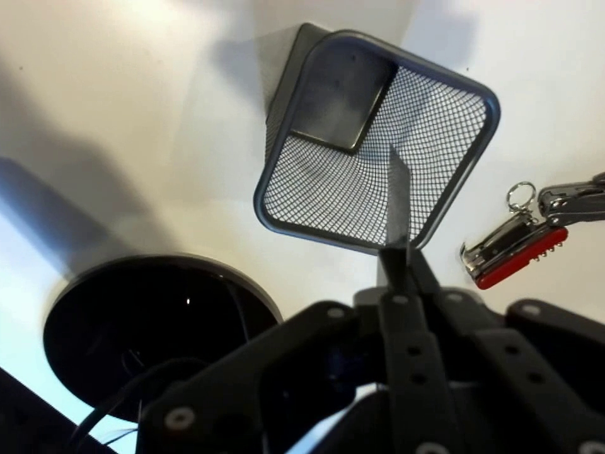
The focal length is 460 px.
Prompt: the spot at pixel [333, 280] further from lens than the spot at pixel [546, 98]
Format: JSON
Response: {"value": true}

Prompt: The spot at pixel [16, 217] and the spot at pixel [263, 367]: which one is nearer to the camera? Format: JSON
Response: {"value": "spot at pixel [263, 367]"}

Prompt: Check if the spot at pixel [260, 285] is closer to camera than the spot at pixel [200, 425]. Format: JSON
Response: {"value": false}

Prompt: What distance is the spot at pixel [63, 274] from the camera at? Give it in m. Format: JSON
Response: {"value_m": 0.358}

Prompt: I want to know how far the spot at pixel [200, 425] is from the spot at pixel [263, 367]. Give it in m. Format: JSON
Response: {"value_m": 0.019}

